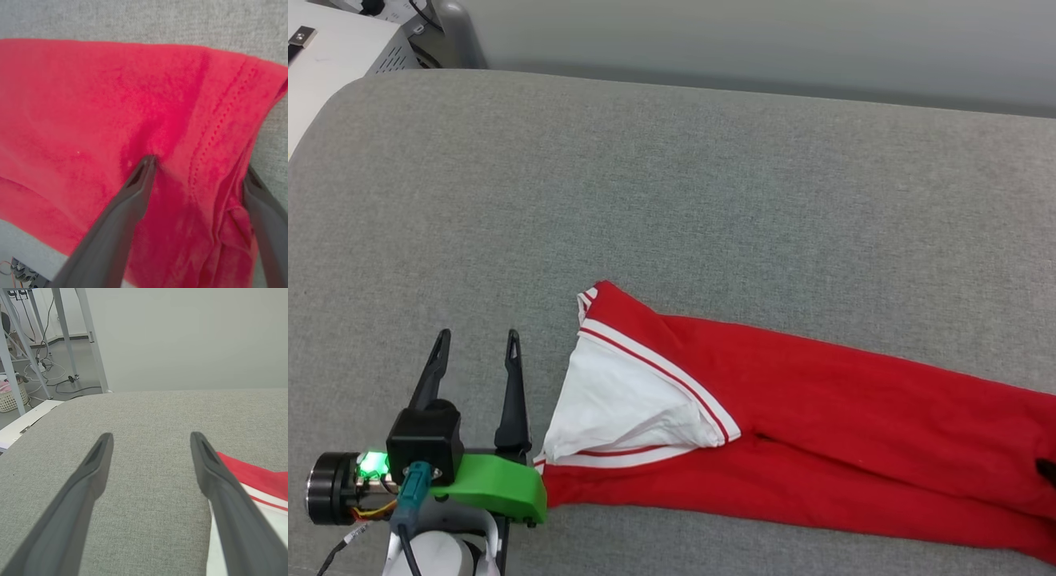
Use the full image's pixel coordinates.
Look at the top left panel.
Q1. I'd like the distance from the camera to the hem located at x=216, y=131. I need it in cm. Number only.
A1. 8.6

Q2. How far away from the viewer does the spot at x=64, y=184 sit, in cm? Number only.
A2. 15.0

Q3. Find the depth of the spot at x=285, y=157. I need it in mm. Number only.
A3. 74

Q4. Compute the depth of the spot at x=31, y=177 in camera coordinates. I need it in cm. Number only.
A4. 17.7

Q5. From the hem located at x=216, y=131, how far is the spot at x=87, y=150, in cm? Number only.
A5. 9.0

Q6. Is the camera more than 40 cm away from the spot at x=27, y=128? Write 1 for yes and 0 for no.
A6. 0

